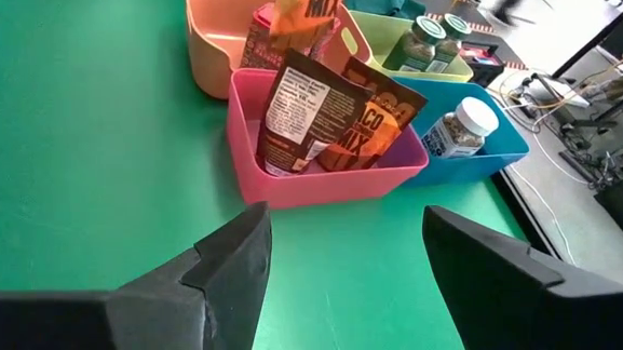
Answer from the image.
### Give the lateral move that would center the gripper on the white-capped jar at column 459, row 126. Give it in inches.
right: 5.4 inches

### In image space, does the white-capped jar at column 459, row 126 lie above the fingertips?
yes

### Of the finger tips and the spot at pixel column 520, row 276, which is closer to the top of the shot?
the finger tips

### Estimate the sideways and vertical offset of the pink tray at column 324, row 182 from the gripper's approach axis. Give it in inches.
left: 0.2 inches, then down: 2.8 inches

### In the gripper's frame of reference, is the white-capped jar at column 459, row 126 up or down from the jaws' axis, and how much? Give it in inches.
down: 1.7 inches

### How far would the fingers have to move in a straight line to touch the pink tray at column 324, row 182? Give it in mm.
about 195 millimetres

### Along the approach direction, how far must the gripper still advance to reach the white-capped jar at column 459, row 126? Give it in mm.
about 263 millimetres

